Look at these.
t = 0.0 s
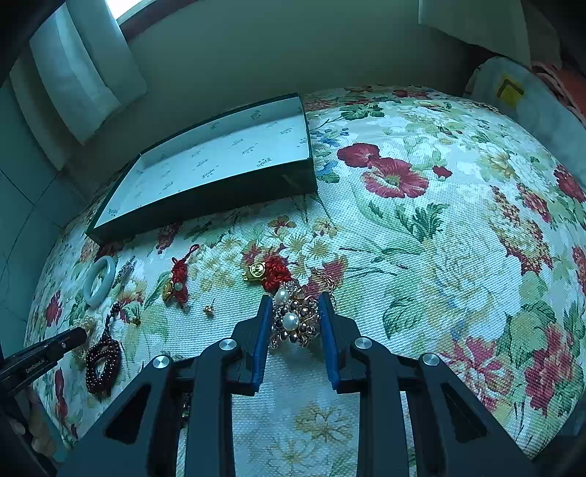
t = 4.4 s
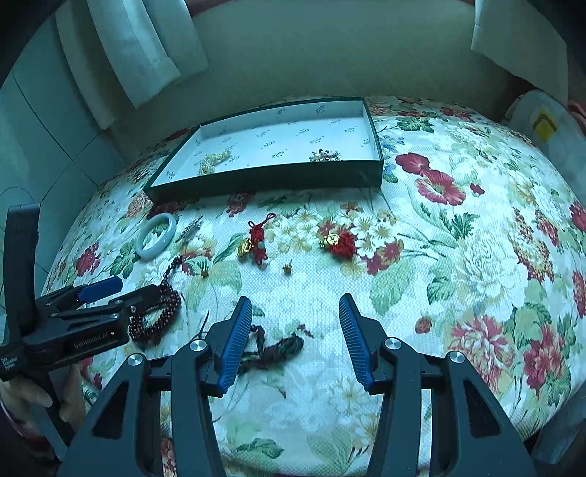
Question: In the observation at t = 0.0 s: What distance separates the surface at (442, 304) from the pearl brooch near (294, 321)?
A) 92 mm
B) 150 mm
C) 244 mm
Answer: A

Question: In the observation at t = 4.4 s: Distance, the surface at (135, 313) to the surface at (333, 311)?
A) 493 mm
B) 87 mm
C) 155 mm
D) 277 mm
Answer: C

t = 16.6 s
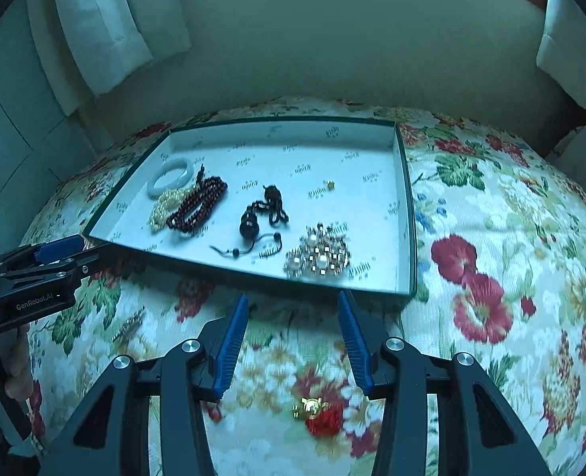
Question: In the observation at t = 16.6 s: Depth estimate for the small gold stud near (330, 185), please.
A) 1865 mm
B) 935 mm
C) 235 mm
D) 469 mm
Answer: C

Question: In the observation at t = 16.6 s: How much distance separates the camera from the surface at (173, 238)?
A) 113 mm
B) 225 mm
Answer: B

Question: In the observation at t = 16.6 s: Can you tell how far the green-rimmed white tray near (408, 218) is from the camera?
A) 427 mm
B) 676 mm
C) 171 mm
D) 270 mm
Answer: C

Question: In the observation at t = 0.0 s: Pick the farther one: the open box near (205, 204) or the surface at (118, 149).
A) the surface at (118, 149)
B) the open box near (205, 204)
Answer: A

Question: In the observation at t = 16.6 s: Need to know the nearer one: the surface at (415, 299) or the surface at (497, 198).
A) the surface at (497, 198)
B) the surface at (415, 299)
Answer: B

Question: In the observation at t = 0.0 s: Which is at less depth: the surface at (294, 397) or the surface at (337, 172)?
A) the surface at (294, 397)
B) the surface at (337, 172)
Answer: A

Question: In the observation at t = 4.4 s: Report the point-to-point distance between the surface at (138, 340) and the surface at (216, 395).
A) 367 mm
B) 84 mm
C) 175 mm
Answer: C

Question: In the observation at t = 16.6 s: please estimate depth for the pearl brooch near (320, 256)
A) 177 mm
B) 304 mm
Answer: A

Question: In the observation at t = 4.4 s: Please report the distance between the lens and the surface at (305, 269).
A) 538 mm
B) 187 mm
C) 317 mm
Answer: B

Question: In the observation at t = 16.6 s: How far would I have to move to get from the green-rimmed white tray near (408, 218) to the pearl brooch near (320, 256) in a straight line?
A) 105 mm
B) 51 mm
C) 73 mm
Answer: C

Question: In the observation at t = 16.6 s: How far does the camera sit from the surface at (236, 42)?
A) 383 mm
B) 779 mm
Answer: A

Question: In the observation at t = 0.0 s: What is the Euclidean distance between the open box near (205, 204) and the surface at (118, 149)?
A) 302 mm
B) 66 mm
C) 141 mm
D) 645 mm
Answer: D

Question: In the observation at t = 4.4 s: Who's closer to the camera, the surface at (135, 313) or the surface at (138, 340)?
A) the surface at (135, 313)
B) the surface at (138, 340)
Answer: A

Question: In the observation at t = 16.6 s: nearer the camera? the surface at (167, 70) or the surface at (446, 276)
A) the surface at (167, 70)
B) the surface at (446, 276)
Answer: B

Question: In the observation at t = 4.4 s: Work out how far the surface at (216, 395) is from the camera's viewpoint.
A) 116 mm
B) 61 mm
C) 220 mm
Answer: B

